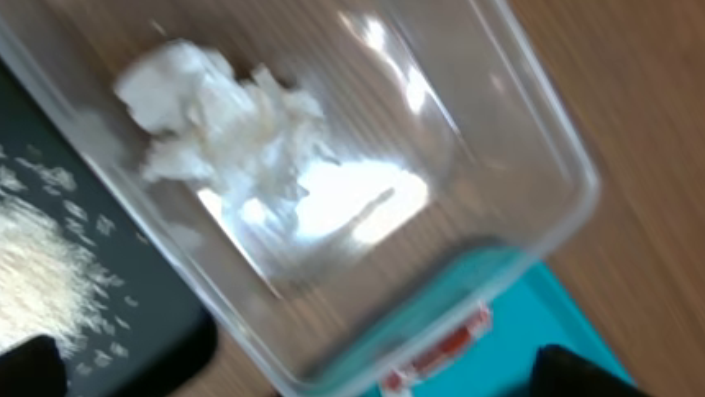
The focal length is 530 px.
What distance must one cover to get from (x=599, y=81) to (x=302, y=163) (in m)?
0.218

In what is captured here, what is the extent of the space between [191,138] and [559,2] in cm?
25.5

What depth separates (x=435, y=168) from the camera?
0.355 m

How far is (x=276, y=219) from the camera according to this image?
33.2 centimetres

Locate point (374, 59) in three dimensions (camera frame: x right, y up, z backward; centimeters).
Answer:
(1.3, 8.6, -32.9)

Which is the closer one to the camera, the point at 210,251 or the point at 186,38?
the point at 186,38

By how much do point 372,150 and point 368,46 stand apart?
0.064 m

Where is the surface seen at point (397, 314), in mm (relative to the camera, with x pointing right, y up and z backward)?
(28, -75, -356)

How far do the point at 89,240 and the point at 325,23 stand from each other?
7.50 inches

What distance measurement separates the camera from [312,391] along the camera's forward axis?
0.844 ft

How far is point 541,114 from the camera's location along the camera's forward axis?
0.842ft

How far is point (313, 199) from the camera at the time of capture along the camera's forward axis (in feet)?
1.102

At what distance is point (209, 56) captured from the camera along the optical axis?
25.5 centimetres

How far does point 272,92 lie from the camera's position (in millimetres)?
275

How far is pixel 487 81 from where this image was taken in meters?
0.282

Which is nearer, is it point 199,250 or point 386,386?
point 199,250

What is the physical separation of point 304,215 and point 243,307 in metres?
0.071

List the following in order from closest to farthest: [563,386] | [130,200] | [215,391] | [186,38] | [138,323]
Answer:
[563,386], [130,200], [186,38], [138,323], [215,391]

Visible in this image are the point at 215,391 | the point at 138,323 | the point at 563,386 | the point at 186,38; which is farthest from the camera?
the point at 215,391

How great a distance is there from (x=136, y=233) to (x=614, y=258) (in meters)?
0.332

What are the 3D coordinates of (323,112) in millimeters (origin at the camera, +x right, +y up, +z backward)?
(-18, 53, -327)

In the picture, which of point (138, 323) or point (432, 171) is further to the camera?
point (432, 171)

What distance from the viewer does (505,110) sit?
28.4cm
